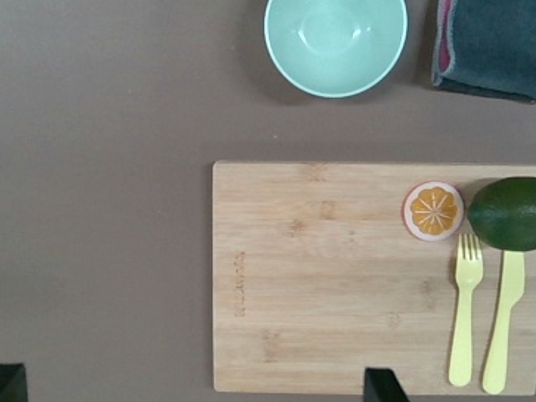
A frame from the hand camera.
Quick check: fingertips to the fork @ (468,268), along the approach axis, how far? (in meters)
0.375 m
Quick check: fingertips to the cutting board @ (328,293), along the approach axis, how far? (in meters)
0.392 m
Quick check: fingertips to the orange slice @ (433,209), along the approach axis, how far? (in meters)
0.377 m
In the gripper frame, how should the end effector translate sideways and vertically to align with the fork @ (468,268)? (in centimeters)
23.6 cm to the right and 7.5 cm down
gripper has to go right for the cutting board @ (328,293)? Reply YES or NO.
YES
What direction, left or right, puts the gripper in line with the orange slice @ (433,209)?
right
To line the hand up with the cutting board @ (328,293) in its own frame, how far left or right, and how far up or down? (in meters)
0.104 m to the right and 0.105 m down
